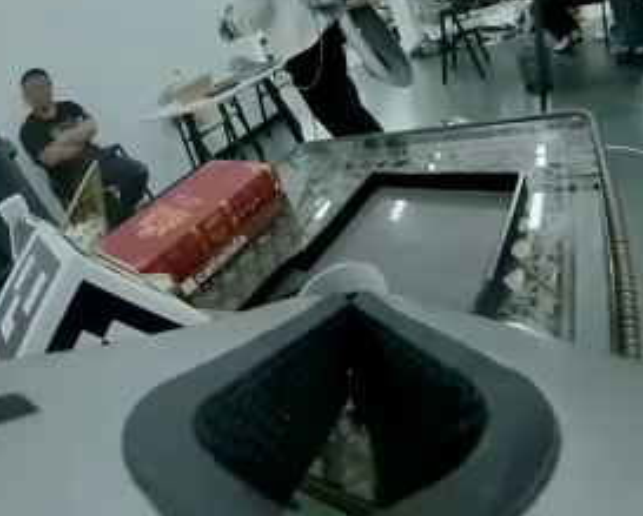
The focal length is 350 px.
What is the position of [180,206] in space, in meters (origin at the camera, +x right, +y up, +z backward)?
(-0.216, 0.070, -0.533)

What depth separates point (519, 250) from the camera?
0.341 metres

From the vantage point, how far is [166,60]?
7.437 feet

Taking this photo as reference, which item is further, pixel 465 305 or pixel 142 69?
pixel 142 69

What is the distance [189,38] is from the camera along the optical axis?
237.6cm

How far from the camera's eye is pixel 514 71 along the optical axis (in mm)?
2112

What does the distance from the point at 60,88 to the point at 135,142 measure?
614 millimetres

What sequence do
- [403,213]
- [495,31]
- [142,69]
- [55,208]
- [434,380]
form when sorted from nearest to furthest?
[434,380] < [403,213] < [55,208] < [142,69] < [495,31]

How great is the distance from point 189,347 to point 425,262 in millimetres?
322

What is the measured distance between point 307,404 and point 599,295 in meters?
0.290

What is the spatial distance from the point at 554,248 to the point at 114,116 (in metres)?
2.536

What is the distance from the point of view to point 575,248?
0.310m

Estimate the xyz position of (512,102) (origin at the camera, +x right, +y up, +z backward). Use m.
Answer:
(1.149, 0.856, -1.800)

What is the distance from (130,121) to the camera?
7.131 ft

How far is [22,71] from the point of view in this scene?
1549 mm

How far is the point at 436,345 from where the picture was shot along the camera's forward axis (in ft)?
0.275

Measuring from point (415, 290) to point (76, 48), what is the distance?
8.242 feet

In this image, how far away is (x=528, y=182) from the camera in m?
0.402

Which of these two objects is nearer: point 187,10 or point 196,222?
point 196,222

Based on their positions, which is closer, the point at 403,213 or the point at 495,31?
the point at 403,213

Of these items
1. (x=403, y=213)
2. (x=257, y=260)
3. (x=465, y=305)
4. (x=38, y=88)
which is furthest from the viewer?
(x=38, y=88)

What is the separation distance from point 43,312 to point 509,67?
2936mm

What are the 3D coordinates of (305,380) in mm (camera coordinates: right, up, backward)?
(-4, -32, -97)
